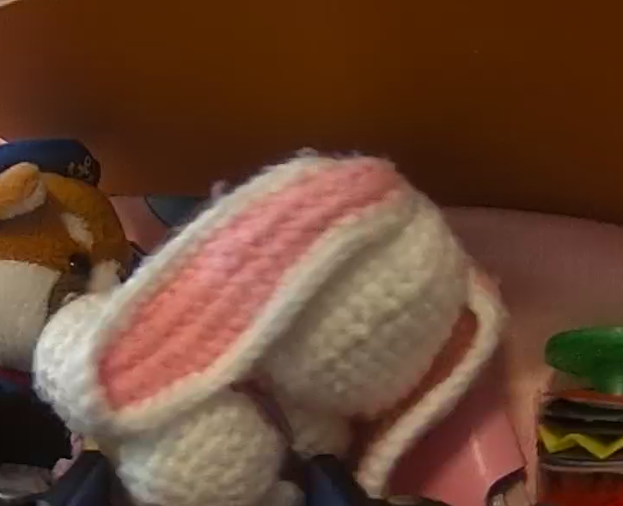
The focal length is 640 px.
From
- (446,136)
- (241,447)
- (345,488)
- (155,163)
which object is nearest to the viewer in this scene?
(345,488)

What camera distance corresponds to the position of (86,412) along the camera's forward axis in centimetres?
12.7

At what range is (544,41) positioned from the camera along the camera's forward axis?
0.114 m

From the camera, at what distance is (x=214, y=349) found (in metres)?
0.129

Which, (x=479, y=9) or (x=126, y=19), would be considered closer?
(x=479, y=9)

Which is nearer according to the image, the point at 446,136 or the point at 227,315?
the point at 227,315

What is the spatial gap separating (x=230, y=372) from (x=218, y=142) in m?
0.089

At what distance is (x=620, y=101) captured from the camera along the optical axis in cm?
12.4

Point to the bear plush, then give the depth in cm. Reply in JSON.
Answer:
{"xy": [33, 271], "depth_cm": 15.9}

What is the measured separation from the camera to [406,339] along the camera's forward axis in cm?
13.6

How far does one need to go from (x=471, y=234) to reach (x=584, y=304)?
0.132 feet

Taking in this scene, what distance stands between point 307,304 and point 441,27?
6.2 cm

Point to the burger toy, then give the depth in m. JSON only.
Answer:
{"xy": [612, 416], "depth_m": 0.132}

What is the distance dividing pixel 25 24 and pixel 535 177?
138mm

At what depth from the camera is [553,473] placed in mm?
137

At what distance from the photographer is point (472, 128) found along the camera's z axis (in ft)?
0.499

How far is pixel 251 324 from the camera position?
12.8 centimetres

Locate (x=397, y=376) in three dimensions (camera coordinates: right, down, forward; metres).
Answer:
(0.019, 0.026, 0.138)

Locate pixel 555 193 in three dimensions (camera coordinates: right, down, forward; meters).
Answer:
(0.068, -0.017, 0.169)

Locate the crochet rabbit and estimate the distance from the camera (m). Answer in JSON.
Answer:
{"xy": [265, 339], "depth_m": 0.128}
